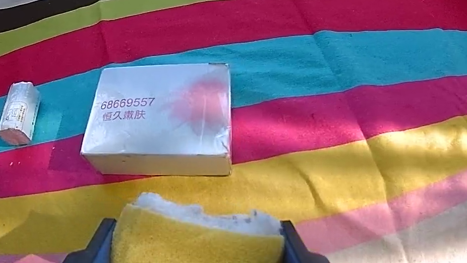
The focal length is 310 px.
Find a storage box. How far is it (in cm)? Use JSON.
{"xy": [156, 120], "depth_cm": 17.2}
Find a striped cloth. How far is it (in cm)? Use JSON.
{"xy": [379, 13], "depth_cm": 25.0}
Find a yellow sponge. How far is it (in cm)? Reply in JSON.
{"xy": [153, 246], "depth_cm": 9.8}
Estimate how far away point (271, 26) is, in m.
0.248
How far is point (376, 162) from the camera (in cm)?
18.1
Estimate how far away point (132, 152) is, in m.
0.165
